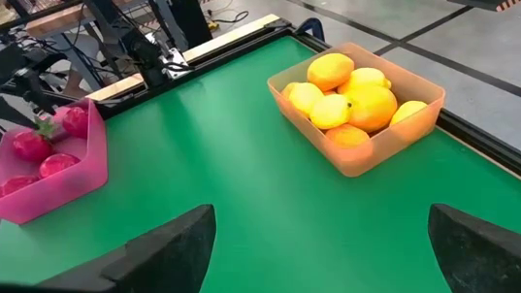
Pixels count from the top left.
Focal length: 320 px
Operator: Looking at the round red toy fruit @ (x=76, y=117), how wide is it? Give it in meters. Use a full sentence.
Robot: A grasp on the round red toy fruit @ (x=76, y=117) requires a jaw opening of about 0.055 m.
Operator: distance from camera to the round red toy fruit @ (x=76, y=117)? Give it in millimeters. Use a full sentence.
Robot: Along the camera's viewing axis, the round red toy fruit @ (x=76, y=117) is 683 mm out.
